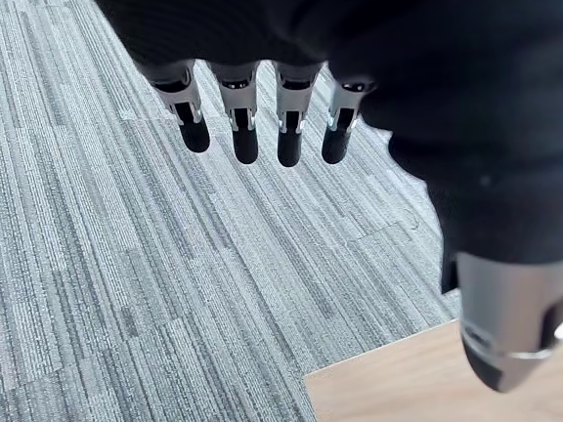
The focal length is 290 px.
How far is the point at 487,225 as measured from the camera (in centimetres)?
4.3

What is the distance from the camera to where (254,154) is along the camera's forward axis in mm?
182

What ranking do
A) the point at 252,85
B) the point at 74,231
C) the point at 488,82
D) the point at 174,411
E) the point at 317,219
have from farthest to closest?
the point at 317,219 > the point at 74,231 > the point at 174,411 > the point at 252,85 > the point at 488,82

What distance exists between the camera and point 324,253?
69.7 cm

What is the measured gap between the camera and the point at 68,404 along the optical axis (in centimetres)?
37.3

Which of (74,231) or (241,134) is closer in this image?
(241,134)

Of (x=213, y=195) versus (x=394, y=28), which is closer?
(x=394, y=28)

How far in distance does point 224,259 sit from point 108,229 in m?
0.212

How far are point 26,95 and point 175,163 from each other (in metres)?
0.326

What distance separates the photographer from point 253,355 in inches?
19.63

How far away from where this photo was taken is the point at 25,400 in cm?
35.8

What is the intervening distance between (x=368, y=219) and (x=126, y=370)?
2.159 ft

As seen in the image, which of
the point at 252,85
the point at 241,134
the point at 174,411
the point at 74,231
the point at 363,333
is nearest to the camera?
the point at 252,85

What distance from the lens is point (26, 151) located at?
21.45 inches

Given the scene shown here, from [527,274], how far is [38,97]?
2.748 ft

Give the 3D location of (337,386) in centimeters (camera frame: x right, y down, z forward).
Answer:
(7.2, 22.5, 38.0)

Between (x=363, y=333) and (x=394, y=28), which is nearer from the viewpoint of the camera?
(x=394, y=28)

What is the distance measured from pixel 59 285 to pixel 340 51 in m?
0.542

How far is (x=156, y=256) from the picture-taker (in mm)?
529

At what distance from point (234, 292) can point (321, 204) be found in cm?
35.4

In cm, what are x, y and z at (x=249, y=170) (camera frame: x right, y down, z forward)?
(-8.1, -10.4, 75.8)

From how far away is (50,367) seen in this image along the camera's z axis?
0.386m

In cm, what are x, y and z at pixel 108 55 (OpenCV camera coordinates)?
(-46.0, -41.4, 78.9)
